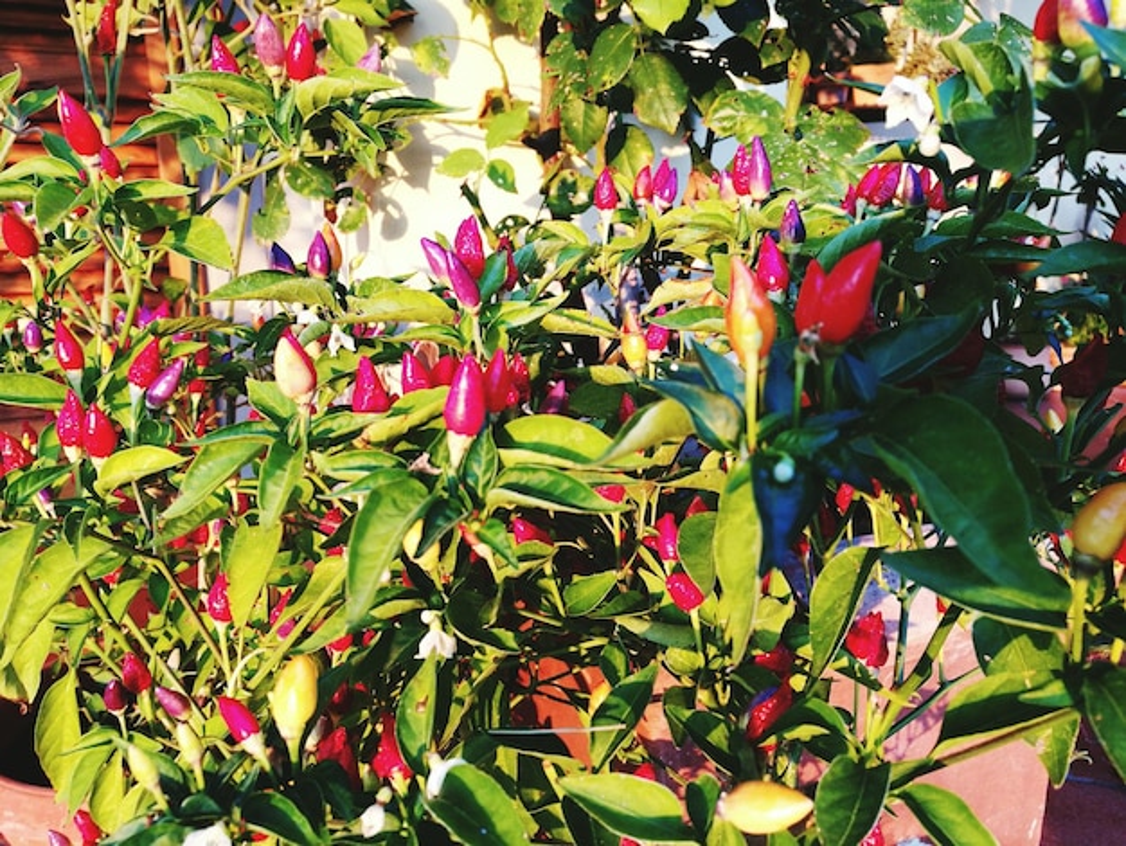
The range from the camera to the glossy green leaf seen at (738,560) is 13 inches.
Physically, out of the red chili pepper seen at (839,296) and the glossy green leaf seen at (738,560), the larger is the glossy green leaf.
